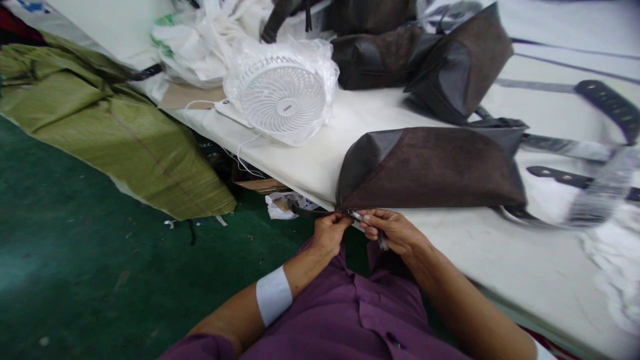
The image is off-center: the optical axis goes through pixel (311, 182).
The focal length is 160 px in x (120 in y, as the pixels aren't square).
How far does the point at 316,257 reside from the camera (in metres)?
0.283

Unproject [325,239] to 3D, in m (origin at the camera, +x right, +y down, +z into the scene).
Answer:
(0.026, 0.142, 0.294)

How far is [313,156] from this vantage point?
392 millimetres

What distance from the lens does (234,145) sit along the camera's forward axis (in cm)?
45.0

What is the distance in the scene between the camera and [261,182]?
2.849ft

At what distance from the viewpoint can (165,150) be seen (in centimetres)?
62.1

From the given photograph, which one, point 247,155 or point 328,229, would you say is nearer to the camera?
point 328,229

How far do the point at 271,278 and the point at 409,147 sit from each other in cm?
37.8

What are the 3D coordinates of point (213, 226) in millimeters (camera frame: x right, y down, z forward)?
(-712, 431, 1141)

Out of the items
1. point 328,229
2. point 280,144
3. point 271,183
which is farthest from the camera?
point 271,183

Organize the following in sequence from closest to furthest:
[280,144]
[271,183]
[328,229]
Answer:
[328,229]
[280,144]
[271,183]

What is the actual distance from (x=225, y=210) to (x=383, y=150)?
1171 millimetres

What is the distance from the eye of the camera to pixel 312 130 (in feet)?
1.349

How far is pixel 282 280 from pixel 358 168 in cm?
28.4

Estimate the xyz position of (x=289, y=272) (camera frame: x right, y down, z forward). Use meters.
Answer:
(-0.038, 0.205, 0.268)

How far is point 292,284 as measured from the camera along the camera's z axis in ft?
0.866

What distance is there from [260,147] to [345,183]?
0.862ft

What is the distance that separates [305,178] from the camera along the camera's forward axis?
0.383 meters

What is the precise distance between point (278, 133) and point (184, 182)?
710 mm

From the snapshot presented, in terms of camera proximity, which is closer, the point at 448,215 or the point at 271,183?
the point at 448,215

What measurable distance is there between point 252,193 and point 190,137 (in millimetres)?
675

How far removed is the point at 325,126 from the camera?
1.455ft
